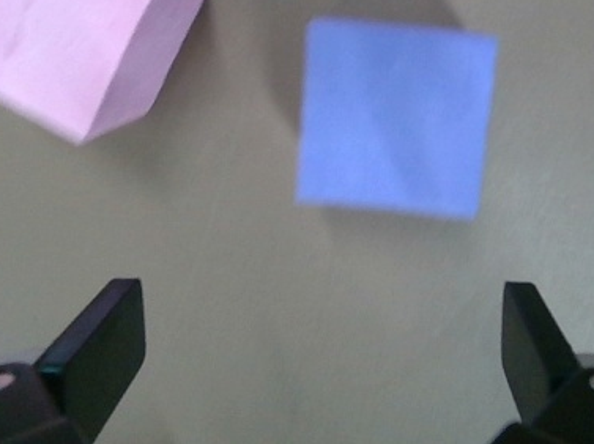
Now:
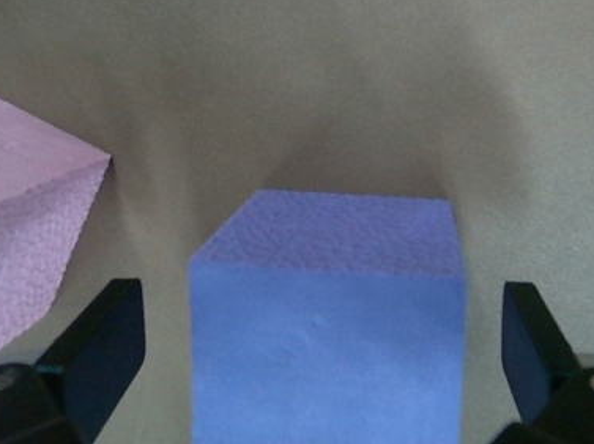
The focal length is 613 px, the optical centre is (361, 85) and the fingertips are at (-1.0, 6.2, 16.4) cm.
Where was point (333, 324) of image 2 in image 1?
[404, 70]
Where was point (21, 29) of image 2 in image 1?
out of view
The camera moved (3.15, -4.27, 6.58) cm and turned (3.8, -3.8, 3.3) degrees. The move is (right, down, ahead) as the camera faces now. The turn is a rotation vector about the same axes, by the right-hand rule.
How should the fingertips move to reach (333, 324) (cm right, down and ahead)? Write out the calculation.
Same point in image 1: (404, 70)
Lens distortion: small
With the camera's turn undone = (404, 70) rotated by (-3.8, 3.8, -3.3) degrees = (445, 107)
Parallax in y = 107 - 324 = -217 px
Pixels from centre = 107 - 85 = 22 px
Depth = (focal length · move down - pixels from centre · move ahead) / parallax = (613 · (-4.27) - 22 · 6.58) / (-217) = (-2617.51 - 144.76) / (-217) = -2762.27 / (-217) = 12.7 cm
Right of the camera = (x - centre x) · depth / focal length = (333 - 361) · 12.7 / 613 = -0.6 cm
Down from the camera = (y - centre y) · depth / focal length = (324 - 85) · 12.7 / 613 = 5.0 cm
From the fingertips = (right, down, depth) - fingertips = (-0.6, 5.0, 12.7) - (-1.0, 6.2, 16.4) = (0.4, -1.2, -3.7) cm
Would the fingertips close on that exact spot? maybe
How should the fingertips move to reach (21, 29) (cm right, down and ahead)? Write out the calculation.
Same point in image 1: out of view, so can't triangulate
Depth ≈ 19.3 cm
Right of the camera = (x - centre x) · depth / focal length = (21 - 361) · 19.3 / 613 = -10.7 cm
Down from the camera = (y - centre y) · depth / focal length = (29 - 85) · 19.3 / 613 = -1.8 cm
From the fingertips = (right, down, depth) - fingertips = (-10.7, -1.8, 19.3) - (-1.0, 6.2, 16.4) = (-9.7, -8.0, 2.9) cm
Would the fingertips close on that exact spot? no
